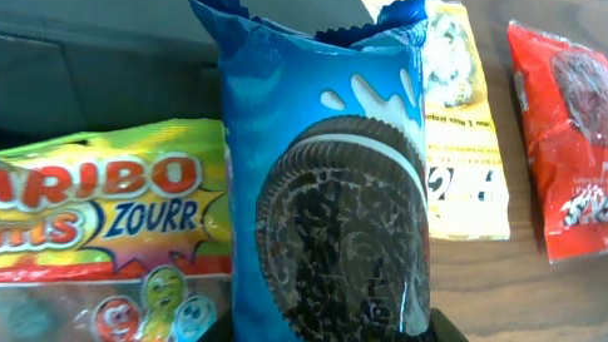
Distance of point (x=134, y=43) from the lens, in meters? 0.134 meters
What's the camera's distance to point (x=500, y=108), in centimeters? 29.2 centimeters
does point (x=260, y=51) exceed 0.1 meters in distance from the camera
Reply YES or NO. NO
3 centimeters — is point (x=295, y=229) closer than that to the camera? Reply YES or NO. NO
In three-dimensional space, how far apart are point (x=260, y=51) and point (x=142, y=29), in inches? 3.2 inches
